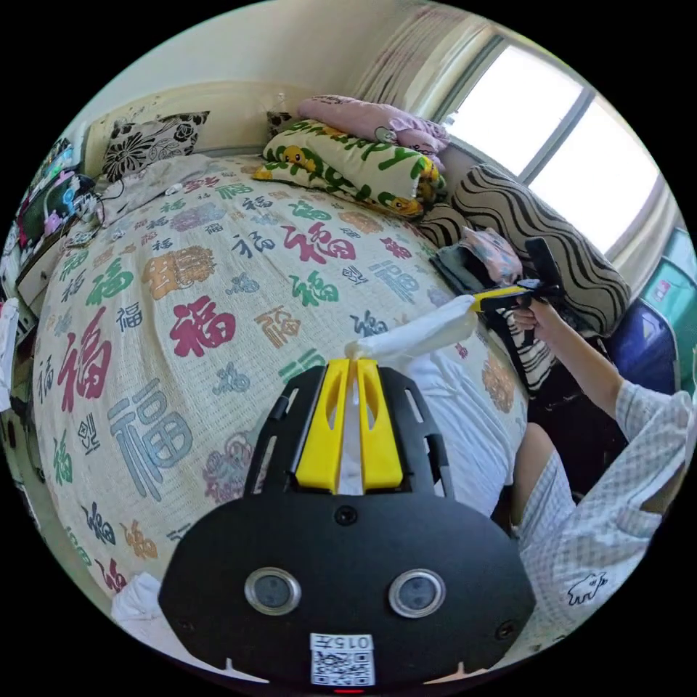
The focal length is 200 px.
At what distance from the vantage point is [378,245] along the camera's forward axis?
2.081 ft

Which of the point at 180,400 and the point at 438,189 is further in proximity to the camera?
the point at 438,189

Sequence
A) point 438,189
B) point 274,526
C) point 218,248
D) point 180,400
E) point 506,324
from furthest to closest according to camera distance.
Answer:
point 438,189 → point 506,324 → point 218,248 → point 180,400 → point 274,526

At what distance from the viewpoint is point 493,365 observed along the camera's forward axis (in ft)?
1.80

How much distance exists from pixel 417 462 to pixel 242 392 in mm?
293

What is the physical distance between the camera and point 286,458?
65 millimetres

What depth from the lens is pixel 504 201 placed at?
1.981 ft

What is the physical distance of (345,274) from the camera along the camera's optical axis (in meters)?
0.49

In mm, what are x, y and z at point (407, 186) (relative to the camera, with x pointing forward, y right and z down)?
(645, 229, -686)

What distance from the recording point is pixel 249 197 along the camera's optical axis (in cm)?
55.2

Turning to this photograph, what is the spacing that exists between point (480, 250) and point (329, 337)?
2.132 ft

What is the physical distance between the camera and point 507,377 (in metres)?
0.56

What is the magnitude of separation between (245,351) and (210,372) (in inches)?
2.64

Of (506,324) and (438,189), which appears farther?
(438,189)

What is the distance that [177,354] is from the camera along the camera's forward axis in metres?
0.26

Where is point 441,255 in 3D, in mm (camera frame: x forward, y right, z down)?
(684, 345, -377)

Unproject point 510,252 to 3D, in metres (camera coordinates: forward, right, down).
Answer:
(0.605, 0.638, -0.409)

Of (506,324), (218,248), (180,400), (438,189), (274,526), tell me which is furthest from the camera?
(438,189)

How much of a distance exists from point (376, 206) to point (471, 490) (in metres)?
1.10

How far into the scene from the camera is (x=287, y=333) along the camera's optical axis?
1.176ft

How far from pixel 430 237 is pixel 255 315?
36.06 inches

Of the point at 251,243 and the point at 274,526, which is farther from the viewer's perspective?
the point at 251,243

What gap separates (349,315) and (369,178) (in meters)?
0.71
